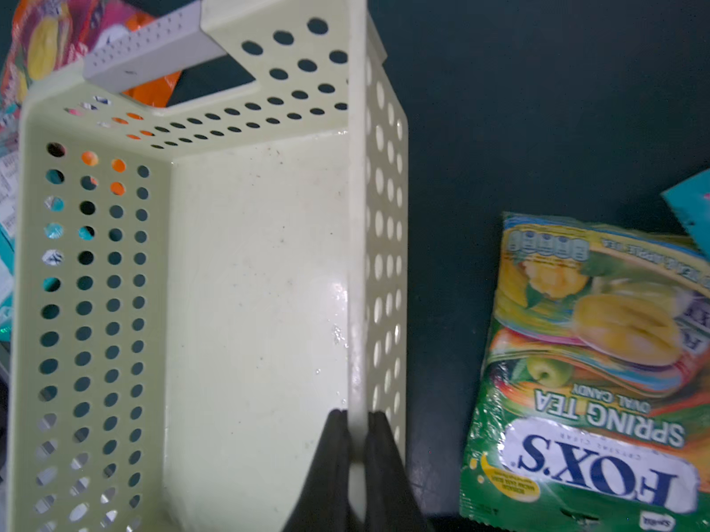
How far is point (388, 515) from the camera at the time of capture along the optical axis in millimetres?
59

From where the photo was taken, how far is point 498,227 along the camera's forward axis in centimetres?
19.7

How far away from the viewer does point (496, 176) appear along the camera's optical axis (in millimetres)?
199

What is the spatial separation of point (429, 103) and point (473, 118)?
3.2cm

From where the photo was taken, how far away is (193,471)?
0.716 feet

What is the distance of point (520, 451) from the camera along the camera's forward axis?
171 mm

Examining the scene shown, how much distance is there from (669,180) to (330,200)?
0.664 ft

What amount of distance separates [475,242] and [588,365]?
0.286 feet

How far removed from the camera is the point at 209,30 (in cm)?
11.1

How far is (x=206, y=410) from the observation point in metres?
0.21

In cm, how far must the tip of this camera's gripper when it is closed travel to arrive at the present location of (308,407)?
9.4

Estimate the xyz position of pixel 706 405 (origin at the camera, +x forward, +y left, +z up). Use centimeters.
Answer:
(15.5, -18.0, -6.7)

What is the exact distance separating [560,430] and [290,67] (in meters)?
0.22

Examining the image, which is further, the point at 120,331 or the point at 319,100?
the point at 120,331

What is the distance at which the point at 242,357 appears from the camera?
0.20 m

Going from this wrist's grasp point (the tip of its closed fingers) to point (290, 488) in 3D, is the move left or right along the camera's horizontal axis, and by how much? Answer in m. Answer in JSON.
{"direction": "left", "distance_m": 0.039}

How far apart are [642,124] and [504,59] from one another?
92 mm

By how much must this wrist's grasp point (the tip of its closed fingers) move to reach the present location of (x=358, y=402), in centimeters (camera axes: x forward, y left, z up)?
(-1.3, -0.1, 1.3)

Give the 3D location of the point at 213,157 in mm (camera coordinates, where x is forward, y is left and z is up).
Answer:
(206, 99, 71)

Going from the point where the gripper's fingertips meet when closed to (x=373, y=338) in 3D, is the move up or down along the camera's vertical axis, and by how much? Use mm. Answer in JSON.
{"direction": "up", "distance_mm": 26}

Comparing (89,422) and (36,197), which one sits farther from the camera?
(89,422)

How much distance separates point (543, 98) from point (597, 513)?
0.748ft

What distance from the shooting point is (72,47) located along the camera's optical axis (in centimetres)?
24.5

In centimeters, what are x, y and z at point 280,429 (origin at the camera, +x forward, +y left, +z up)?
(19.0, 4.7, -9.6)

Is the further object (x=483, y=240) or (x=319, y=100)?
(x=483, y=240)
